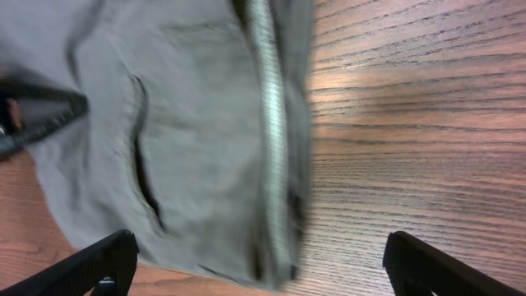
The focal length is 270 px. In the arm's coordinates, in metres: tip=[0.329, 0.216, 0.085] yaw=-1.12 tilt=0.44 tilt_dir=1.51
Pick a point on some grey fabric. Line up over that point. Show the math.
Grey fabric: pixel (156, 57)
Where the gripper would land: (314, 171)
Gap right in the picture ≈ -0.130 m
Gap up in the picture ≈ 0.077 m
Picture right, in the arm's axes = (cos(yaw), sin(yaw)) = (cos(-1.12), sin(-1.12)) = (0.436, -0.900)
Picture up, in the arm's axes = (-sin(yaw), cos(yaw)) = (0.900, 0.436)
Move = gap right × picture right + gap up × picture up = -0.130 × (0.436, -0.900) + 0.077 × (0.900, 0.436) = (0.013, 0.151) m
Goal = tip + move = (0.329, 0.216) + (0.013, 0.151) = (0.342, 0.367) m
Length of the move = √(0.013² + 0.151²) = 0.152 m
Lined up before the move (within 0.02 m)? 0.152 ≥ 0.02, so no
